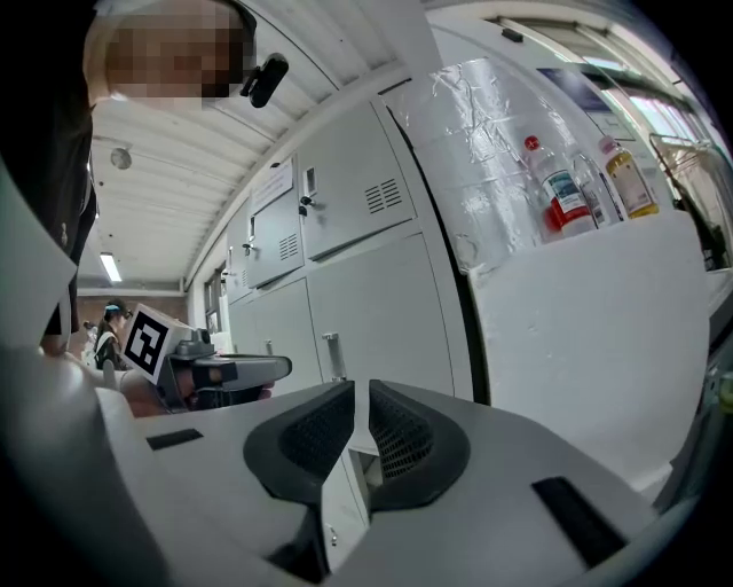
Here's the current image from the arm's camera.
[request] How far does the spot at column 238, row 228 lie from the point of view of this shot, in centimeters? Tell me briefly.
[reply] Maybe 62.7 centimetres.
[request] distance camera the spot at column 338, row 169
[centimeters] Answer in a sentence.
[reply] Its depth is about 36.7 centimetres.
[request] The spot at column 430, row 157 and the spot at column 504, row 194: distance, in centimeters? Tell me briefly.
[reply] Somewhere around 19.2 centimetres.
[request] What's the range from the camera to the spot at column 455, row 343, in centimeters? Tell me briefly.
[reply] Around 25.5 centimetres.
